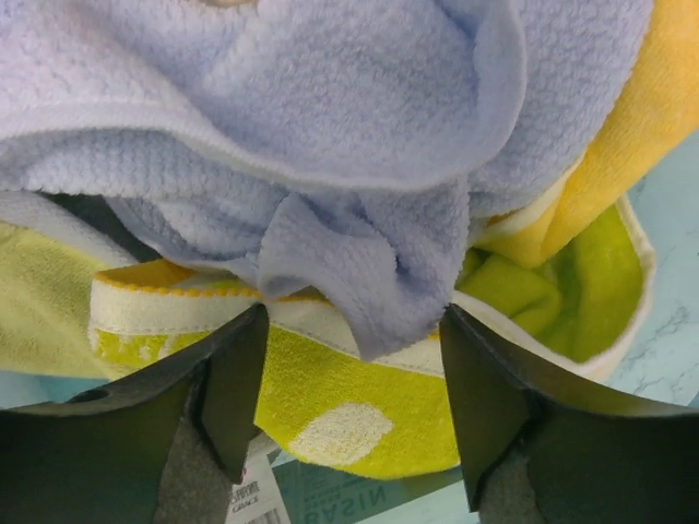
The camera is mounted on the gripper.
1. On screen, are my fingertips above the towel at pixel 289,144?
No.
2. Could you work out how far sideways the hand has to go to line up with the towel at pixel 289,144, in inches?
0.6 inches to the left, approximately.
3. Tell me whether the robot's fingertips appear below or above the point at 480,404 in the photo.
In the photo, the robot's fingertips are above the point at 480,404.
